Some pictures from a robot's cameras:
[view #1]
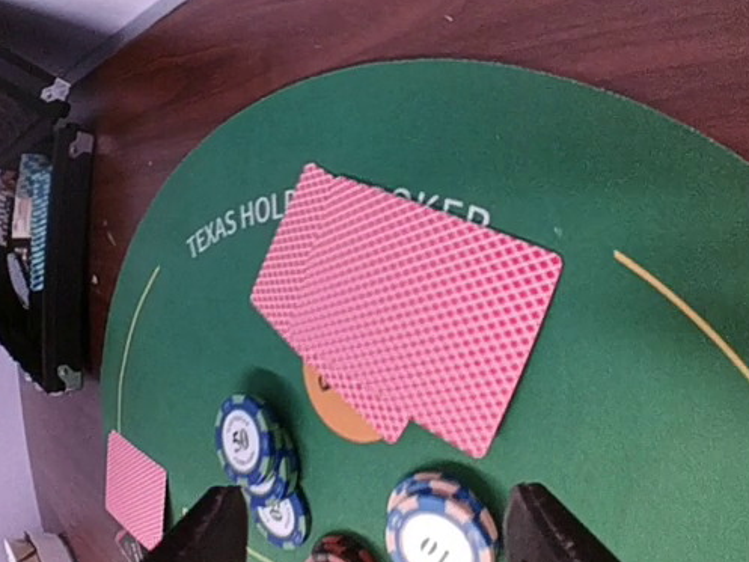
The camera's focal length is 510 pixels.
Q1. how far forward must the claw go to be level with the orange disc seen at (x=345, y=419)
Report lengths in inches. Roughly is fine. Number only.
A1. 3

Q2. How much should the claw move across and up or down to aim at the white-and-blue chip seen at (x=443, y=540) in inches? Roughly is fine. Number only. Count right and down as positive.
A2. (1, 2)

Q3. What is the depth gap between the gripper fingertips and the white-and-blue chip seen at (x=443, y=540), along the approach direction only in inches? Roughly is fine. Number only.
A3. 1

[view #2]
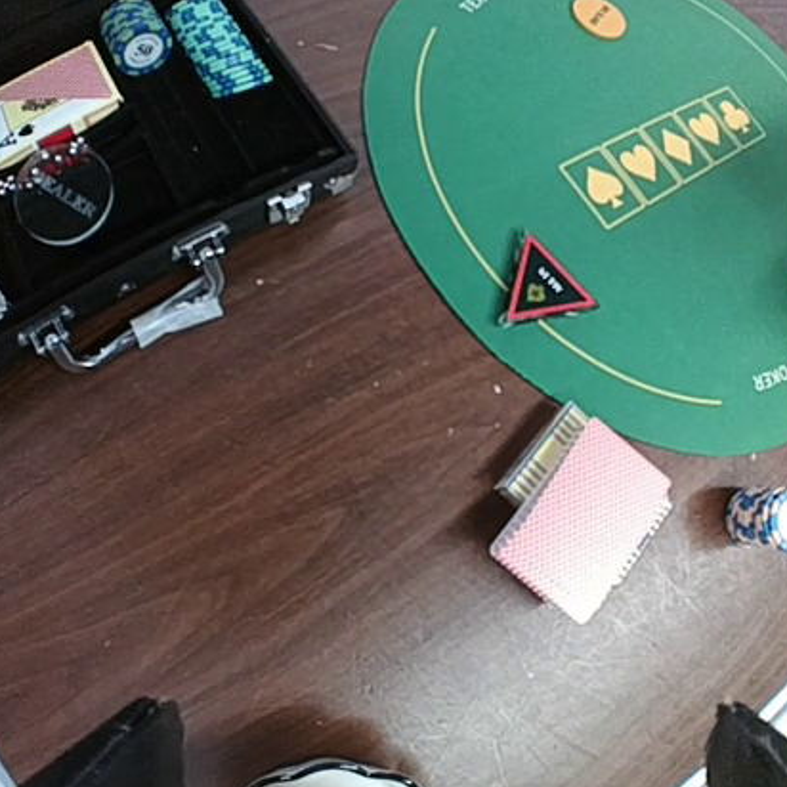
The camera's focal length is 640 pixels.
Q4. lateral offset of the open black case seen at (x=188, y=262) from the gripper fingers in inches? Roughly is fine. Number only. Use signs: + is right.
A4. -5

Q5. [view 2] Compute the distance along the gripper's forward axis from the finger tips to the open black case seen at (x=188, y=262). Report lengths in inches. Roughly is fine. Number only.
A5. 11

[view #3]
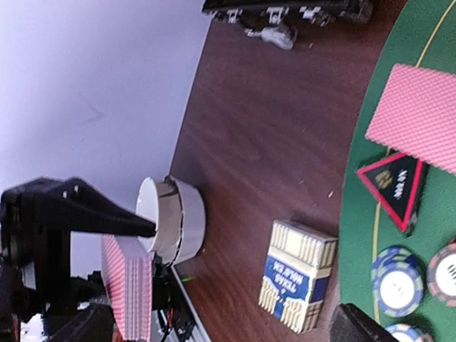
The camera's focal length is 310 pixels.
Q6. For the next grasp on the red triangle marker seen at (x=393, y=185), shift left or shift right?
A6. right

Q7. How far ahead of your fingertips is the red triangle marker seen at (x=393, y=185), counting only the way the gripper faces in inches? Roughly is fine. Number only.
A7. 4

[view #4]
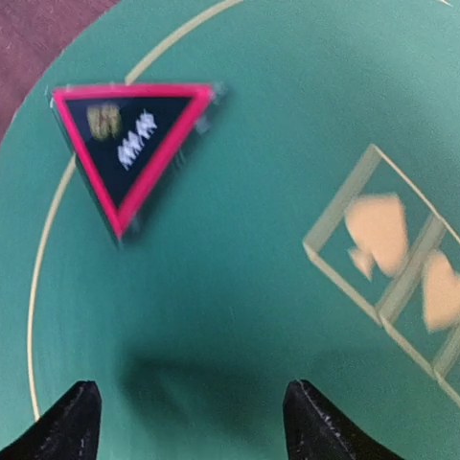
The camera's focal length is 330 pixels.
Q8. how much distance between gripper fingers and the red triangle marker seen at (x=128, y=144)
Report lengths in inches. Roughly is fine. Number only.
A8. 3

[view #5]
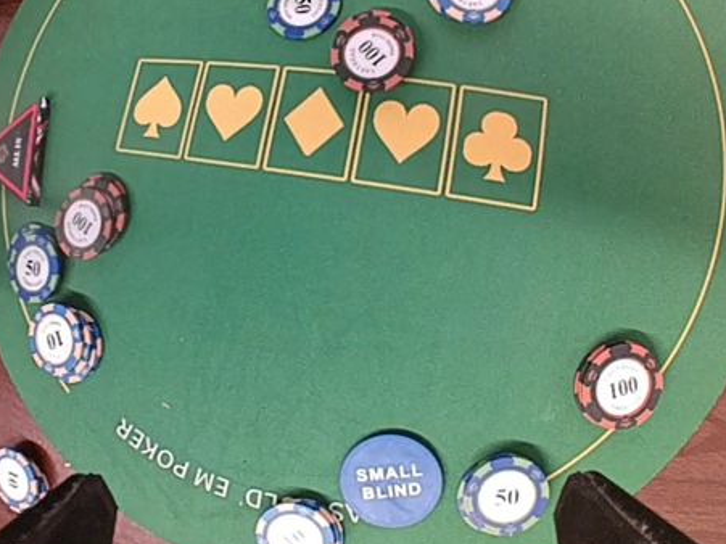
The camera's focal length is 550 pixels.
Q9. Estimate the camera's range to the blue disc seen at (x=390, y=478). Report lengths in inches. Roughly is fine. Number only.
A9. 9

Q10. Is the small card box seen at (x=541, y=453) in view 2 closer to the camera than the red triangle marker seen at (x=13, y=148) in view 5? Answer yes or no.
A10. No

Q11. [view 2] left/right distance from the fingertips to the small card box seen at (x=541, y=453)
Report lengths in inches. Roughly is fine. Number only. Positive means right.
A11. 2

